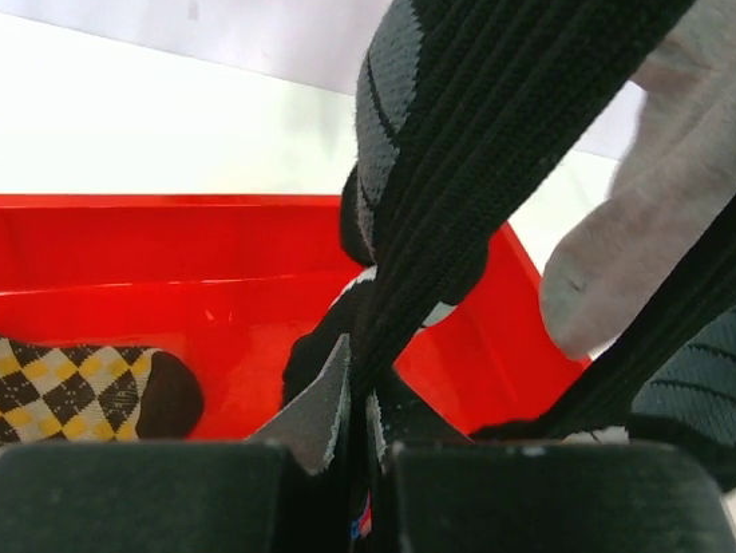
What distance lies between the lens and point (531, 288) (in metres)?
0.399

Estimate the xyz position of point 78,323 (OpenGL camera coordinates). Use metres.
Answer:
(-0.199, -0.032, -0.356)

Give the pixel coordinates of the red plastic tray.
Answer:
(141, 241)

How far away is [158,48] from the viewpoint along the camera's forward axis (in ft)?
1.966

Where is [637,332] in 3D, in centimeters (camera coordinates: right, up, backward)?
(7.7, -1.6, -14.9)

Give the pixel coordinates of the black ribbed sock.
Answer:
[501,99]

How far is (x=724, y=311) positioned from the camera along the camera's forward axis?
130 millimetres

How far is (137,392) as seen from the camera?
1.086 ft

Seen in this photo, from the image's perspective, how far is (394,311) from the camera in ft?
0.295

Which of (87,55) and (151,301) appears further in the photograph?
(87,55)

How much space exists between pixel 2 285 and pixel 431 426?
0.374 meters

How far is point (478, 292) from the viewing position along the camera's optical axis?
0.457 m

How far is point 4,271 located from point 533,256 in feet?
1.510

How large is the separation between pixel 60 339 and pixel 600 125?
662 millimetres

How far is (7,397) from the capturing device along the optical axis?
0.302 m

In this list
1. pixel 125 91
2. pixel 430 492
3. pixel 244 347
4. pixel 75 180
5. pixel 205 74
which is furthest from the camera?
pixel 205 74

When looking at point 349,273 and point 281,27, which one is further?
point 281,27

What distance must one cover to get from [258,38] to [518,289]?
0.414 meters

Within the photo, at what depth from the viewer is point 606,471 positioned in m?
0.033
